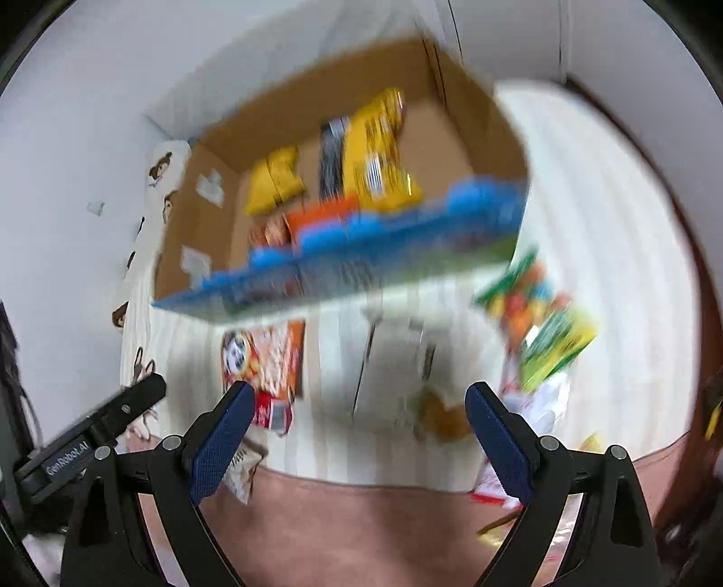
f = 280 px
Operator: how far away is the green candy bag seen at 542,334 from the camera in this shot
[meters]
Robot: Close to 0.174 m.
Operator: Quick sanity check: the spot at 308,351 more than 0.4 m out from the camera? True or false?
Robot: false
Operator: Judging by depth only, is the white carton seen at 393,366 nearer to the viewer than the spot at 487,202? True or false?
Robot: false
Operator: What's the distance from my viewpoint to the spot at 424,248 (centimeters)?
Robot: The camera is 17.4 cm from the spot at 424,248.
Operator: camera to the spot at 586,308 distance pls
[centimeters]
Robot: 17.3 cm, roughly.
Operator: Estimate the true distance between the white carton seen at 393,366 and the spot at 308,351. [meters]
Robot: Just about 0.086 m.
